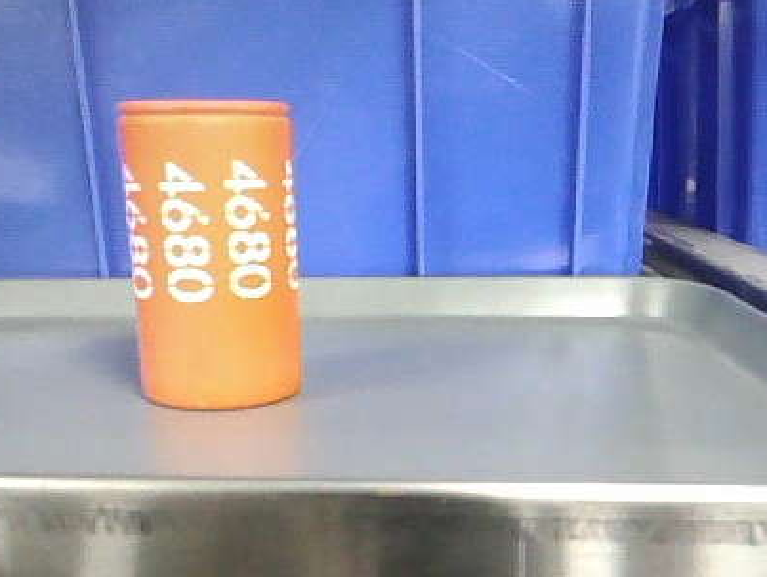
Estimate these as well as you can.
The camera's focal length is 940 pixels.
What's the physical length of the orange capacitor at column 208, row 253?
A) 0.177 metres B) 0.119 metres C) 0.053 metres D) 0.079 metres
D
For the orange capacitor at column 208, row 253, is its width over 0.06 metres?
A) No B) Yes
A
Along the viewing direction, how far away is the orange capacitor at column 208, row 253?
A) 0.246 metres B) 0.515 metres
A
